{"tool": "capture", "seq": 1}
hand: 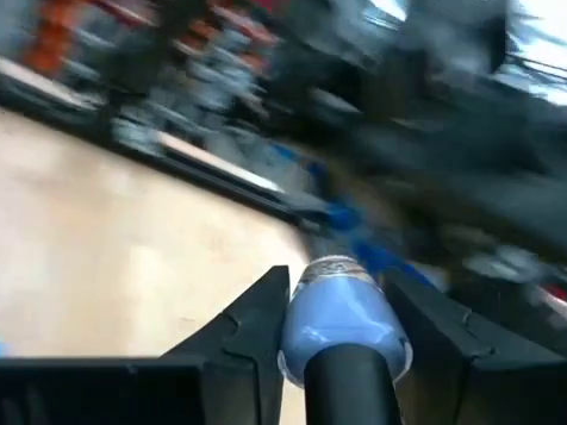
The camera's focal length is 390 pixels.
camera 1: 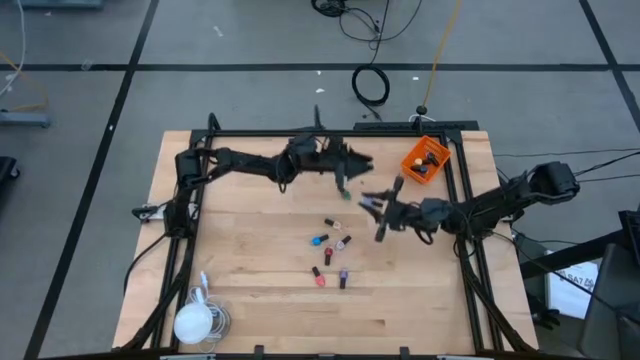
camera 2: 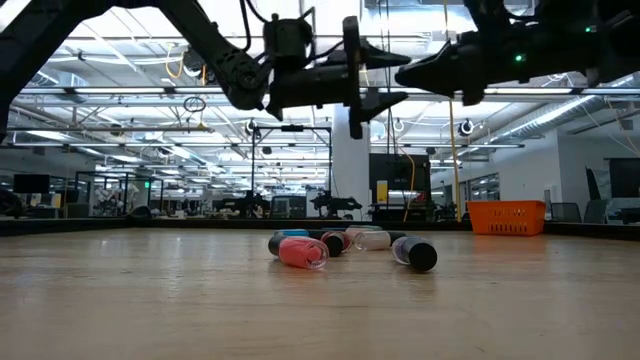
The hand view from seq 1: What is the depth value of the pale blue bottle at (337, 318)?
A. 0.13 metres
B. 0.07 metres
B
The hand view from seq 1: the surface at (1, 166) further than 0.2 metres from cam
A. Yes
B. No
A
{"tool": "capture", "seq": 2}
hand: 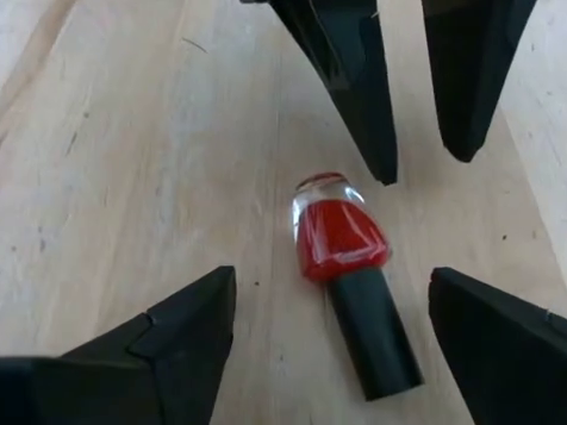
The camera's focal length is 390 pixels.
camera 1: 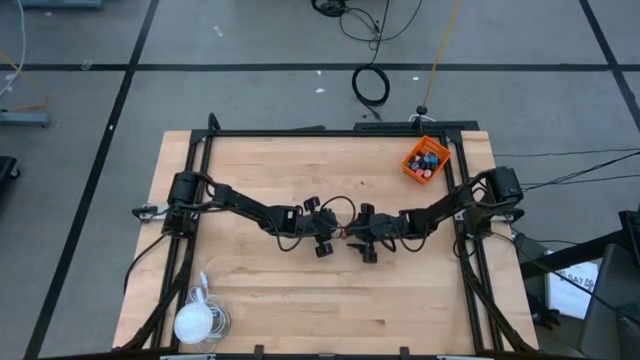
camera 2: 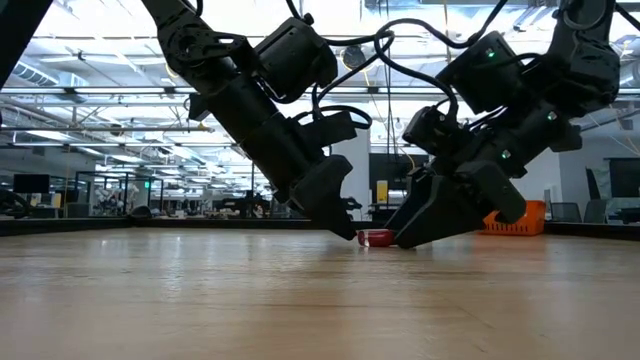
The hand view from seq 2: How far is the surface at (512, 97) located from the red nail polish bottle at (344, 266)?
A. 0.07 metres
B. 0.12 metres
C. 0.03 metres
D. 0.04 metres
B
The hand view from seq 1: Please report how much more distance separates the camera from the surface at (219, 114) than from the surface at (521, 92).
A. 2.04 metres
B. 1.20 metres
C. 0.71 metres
A
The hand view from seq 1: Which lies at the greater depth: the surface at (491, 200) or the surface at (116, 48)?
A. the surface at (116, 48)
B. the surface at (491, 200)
A
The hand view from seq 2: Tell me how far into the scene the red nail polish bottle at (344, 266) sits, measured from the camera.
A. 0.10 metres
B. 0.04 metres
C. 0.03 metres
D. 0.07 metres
A
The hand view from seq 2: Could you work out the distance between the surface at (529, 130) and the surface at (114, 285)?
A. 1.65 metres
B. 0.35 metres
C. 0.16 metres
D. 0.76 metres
C
